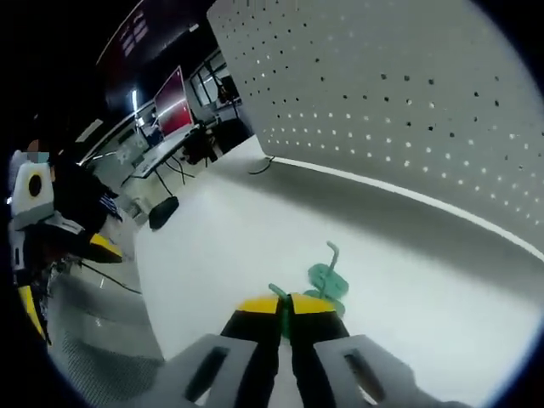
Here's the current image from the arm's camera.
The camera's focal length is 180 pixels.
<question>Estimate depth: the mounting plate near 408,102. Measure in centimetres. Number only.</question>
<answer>13</answer>
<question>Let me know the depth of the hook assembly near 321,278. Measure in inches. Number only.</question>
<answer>6</answer>
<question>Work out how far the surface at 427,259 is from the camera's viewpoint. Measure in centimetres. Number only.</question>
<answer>14</answer>
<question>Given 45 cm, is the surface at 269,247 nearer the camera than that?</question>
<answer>yes</answer>
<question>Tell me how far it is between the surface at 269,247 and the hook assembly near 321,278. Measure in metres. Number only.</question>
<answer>0.08</answer>
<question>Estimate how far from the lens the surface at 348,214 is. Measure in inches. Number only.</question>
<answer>9</answer>
